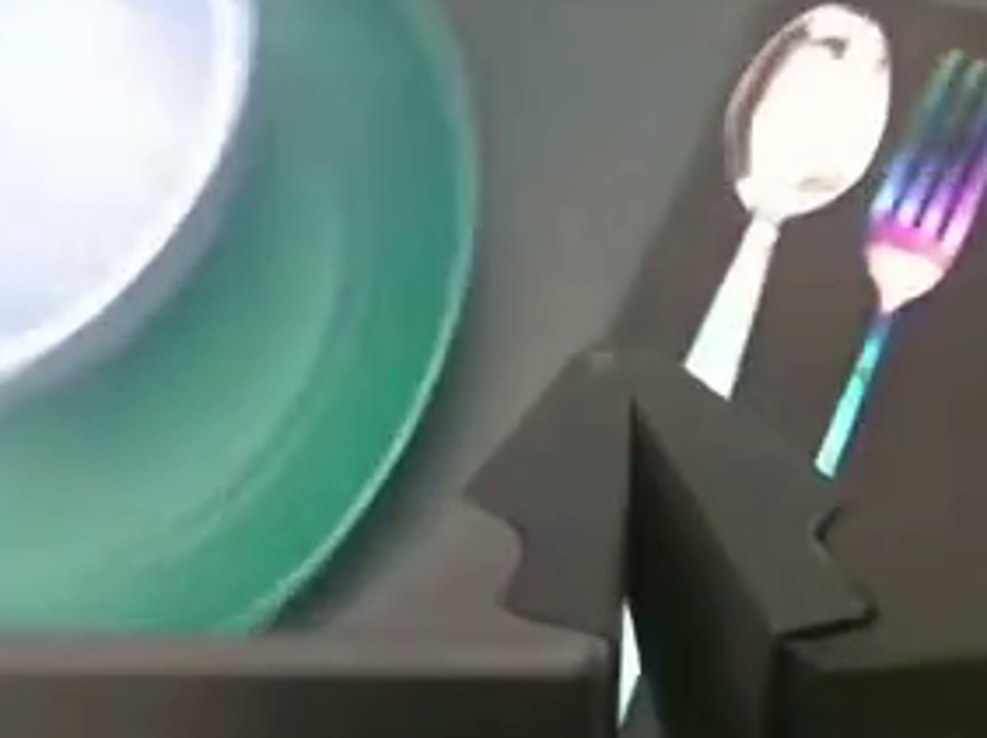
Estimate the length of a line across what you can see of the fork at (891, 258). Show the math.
True size ≈ 2.2 cm
Edge pixels: (865, 246), (941, 282)
Size in pixels = sqrt((941 - 865)^2 + (282 - 246)^2) = 84 px
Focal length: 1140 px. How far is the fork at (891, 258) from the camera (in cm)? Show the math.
Distance = focal length * true size / size in pixels = 1140 * 2.2 / 84 = 29.9 cm
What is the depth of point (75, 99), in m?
0.300
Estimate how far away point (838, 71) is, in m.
0.329
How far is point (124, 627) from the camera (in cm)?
27.0
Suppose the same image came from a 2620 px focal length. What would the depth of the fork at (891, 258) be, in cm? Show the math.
Distance = focal length * true size / size in pixels = 2620 * 2.2 / 84 = 68.6 cm
